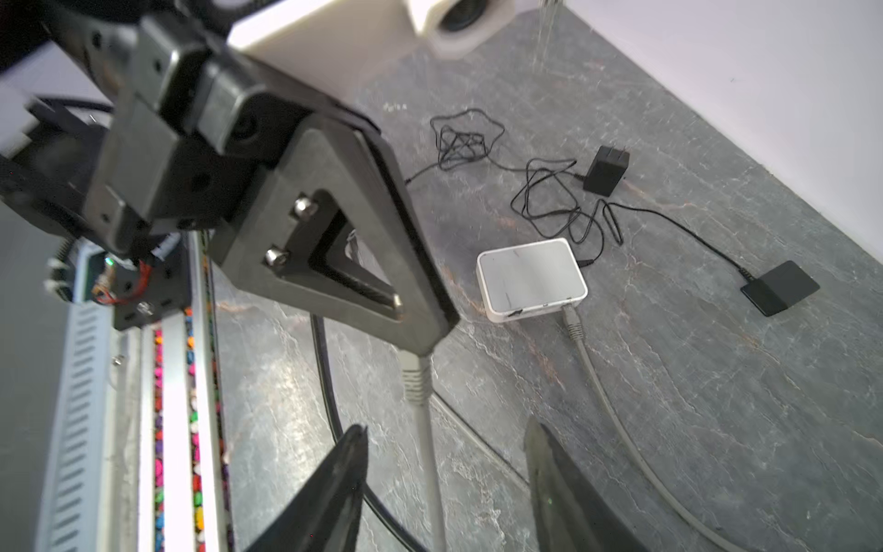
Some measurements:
In reality, the white switch is 73 millimetres wide.
The black power adapter at x=605, y=170 lies at a distance from the flat black square at x=779, y=286 of about 202 millimetres.
At full length, the white switch measures close to 108 millimetres.
